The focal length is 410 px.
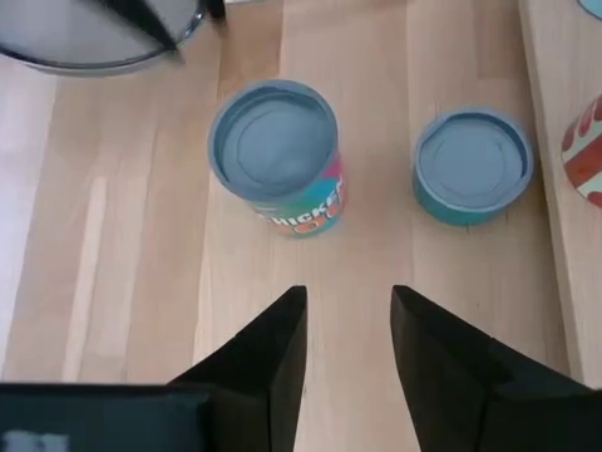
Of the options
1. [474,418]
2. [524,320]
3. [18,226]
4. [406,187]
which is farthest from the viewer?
[18,226]

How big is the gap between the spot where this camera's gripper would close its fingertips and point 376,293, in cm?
14.7

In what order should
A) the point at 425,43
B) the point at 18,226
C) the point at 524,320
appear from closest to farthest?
the point at 524,320 → the point at 425,43 → the point at 18,226

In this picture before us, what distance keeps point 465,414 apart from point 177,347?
232 millimetres

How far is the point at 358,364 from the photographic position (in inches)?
9.53

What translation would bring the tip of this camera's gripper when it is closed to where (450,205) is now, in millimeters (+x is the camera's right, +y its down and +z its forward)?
(72, -32, 117)

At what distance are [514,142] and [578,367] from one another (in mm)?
124

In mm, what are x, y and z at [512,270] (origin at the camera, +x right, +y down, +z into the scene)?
(127, 27, 239)

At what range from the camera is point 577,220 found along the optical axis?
19.9 cm

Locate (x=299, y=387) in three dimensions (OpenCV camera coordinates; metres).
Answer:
(0.000, 0.034, 0.086)

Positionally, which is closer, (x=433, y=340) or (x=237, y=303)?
(x=433, y=340)

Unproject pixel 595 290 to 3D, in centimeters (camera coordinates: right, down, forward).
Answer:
(14.0, 3.1, 18.9)

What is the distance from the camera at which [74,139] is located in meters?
0.318

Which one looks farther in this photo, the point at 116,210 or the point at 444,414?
the point at 116,210

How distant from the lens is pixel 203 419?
0.036 m

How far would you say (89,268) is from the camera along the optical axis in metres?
0.289

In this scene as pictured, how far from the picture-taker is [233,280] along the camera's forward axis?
0.268 m

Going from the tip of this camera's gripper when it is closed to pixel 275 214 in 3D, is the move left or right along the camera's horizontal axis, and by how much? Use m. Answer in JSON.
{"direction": "left", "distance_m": 0.025}

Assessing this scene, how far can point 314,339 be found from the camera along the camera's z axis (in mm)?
250

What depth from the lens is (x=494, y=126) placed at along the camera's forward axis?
23.7 cm

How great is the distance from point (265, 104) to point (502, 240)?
162 mm

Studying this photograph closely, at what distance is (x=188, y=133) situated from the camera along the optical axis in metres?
0.301

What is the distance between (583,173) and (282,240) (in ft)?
0.561

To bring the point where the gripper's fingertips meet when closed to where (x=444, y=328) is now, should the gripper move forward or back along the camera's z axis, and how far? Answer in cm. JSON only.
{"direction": "back", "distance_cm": 3.1}

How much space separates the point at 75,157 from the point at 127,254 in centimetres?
9.3

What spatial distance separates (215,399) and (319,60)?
29.5 centimetres

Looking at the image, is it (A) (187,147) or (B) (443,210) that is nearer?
(B) (443,210)
